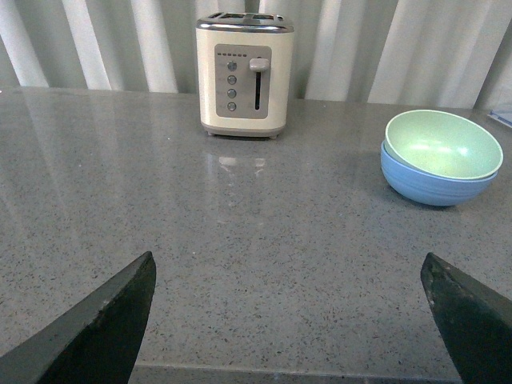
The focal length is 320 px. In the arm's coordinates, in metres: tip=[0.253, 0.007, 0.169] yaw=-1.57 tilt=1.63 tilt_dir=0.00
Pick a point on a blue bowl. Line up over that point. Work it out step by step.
Blue bowl: pixel (426, 188)
Where the gripper would land: below the image
Error right in the image: about 0.190 m
Error up in the image: about 0.246 m
Image right, in the arm's axes = (cos(yaw), sin(yaw)) = (cos(-1.57), sin(-1.57)) = (0.001, -1.000)
Image up, in the arm's axes = (-sin(yaw), cos(yaw)) = (1.000, 0.001)
Move = error right * image right + error up * image up = 0.190 * (0.001, -1.000) + 0.246 * (1.000, 0.001) = (0.246, -0.190) m
Target = tip + move = (0.253, 0.007) + (0.246, -0.190) = (0.499, -0.183) m
Distance to move = sqrt(0.246^2 + (-0.190)^2) = 0.311 m
Lined up before the move (within 0.02 m)? 0.311 >= 0.02, so no
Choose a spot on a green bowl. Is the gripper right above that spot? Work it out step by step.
Green bowl: pixel (442, 144)
Where the gripper would land: below the image
Error right in the image: about 0.252 m
Error up in the image: about 0.340 m
Image right, in the arm's axes = (cos(yaw), sin(yaw)) = (cos(-1.57), sin(-1.57)) = (0.001, -1.000)
Image up, in the arm's axes = (-sin(yaw), cos(yaw)) = (1.000, 0.001)
Move = error right * image right + error up * image up = 0.252 * (0.001, -1.000) + 0.340 * (1.000, 0.001) = (0.340, -0.252) m
Target = tip + move = (0.253, 0.007) + (0.340, -0.252) = (0.593, -0.245) m
Distance to move = sqrt(0.340^2 + (-0.252)^2) = 0.423 m
Lined up (within 0.02 m)? 0.423 >= 0.02, so no
